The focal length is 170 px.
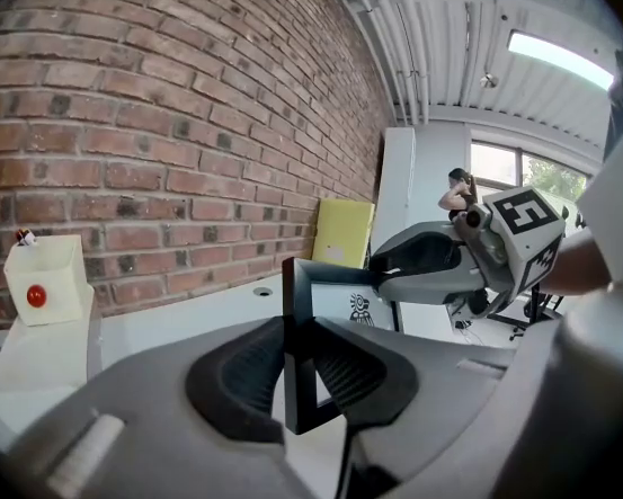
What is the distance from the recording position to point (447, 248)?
16.5 centimetres

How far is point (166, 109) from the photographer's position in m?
0.203

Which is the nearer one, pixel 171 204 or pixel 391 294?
pixel 391 294

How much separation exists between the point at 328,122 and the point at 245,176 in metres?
0.529

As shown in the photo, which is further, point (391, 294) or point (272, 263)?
point (272, 263)

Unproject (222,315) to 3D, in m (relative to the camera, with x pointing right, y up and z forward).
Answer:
(-0.199, -0.154, 0.346)

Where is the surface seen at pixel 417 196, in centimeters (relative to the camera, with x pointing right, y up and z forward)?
(149.1, 71.6, 213.1)

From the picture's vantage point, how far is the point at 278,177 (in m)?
0.521

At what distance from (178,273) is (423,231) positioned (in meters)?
0.470

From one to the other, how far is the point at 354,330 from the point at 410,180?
1.691 metres

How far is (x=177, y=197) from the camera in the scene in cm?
29.0

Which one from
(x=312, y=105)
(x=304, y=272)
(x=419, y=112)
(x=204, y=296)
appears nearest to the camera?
(x=304, y=272)

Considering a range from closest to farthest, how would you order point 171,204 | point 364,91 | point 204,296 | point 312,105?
point 171,204 → point 204,296 → point 312,105 → point 364,91

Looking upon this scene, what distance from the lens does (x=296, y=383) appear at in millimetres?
93

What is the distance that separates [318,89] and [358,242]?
2.202 ft

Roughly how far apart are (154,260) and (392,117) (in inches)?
107.45

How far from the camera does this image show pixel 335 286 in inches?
4.92

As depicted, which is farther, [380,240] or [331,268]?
[380,240]

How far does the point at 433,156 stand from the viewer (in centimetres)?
193.0

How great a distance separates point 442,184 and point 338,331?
2725mm

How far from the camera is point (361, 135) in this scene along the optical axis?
3.295ft

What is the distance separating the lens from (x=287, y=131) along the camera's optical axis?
0.490 m

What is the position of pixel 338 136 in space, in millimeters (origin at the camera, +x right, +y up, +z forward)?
(147, 573, 765)
